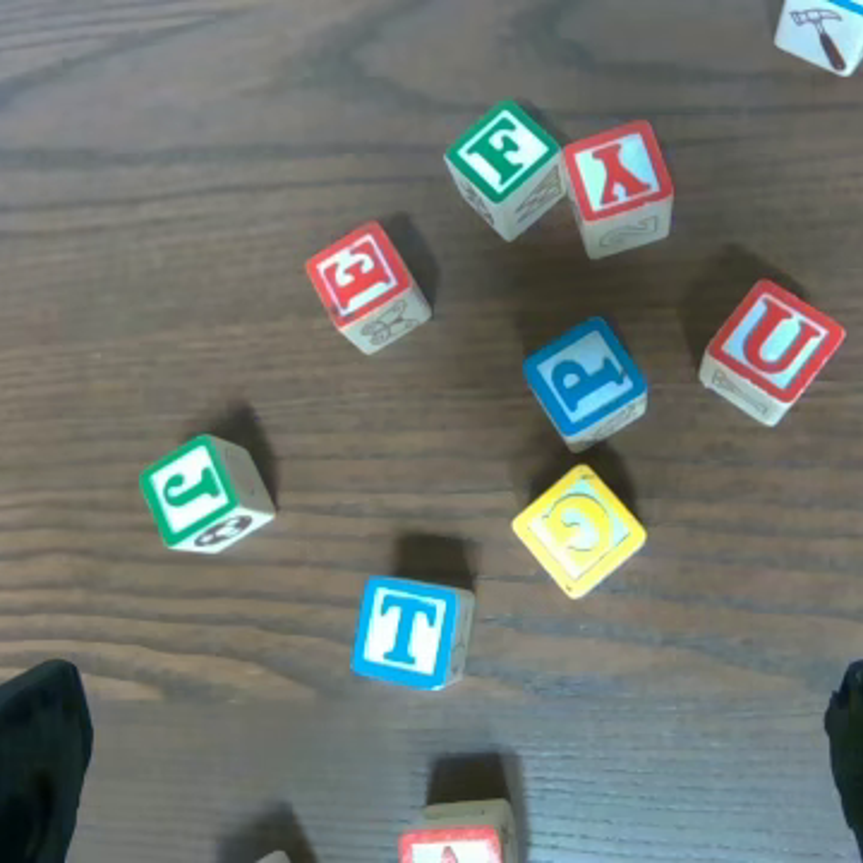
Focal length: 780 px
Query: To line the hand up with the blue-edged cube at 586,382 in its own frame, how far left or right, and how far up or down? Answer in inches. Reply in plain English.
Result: It's 1.7 in to the right and 0.8 in down in the gripper's frame.
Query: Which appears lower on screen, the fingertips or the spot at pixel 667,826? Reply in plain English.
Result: The spot at pixel 667,826 is lower in the shot.
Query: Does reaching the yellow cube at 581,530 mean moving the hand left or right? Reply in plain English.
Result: It's right for the yellow cube at 581,530.
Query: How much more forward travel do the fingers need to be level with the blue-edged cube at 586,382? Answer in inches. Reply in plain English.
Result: About 6.1 in, forward only.
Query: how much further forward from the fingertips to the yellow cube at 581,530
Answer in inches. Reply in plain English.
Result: Approximately 5.0 in.
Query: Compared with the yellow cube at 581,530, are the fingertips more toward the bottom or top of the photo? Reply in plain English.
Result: The fingertips are nearer the bottom of the photo than the yellow cube at 581,530.
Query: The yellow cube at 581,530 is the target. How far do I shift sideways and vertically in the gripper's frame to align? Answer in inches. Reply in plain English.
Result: The sideways and vertical offset from the gripper's axis to the yellow cube at 581,530 is 1.6 in to the right and 2.3 in down.
